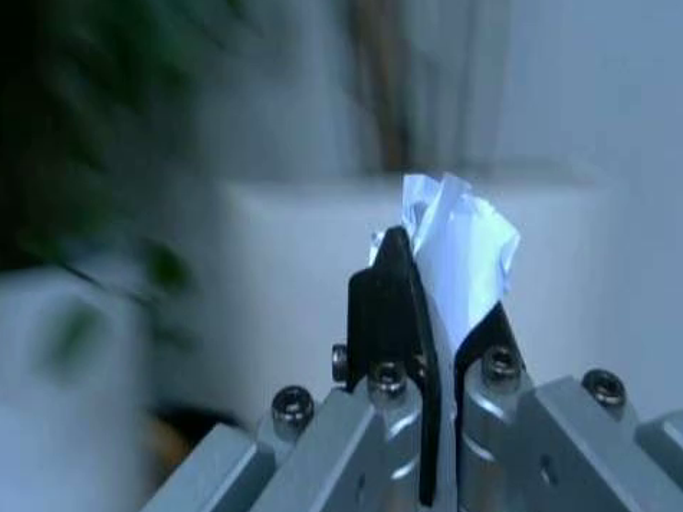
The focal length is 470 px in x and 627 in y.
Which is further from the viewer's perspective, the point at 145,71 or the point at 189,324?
the point at 189,324

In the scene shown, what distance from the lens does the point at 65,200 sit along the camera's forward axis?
68.4 centimetres

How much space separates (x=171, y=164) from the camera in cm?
82.2

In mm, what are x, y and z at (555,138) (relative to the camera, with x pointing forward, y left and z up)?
(782, -371, 152)

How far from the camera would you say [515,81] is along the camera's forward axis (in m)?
0.802

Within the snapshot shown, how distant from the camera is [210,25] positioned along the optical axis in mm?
746

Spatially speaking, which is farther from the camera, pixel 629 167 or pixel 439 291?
pixel 629 167

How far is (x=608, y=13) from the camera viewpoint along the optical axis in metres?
0.726

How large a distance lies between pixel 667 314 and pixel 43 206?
0.947 m

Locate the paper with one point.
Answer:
(460, 246)

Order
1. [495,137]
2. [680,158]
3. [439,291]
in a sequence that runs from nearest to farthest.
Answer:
[439,291], [680,158], [495,137]

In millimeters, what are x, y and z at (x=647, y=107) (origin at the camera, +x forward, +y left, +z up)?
(710, -487, 178)

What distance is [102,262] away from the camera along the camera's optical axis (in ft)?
2.402

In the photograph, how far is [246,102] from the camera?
0.840 meters

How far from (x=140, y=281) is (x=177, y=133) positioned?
197mm

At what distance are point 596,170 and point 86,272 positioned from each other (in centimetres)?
81.8

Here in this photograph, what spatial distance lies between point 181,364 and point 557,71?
0.798 m

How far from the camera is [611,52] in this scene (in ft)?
2.393
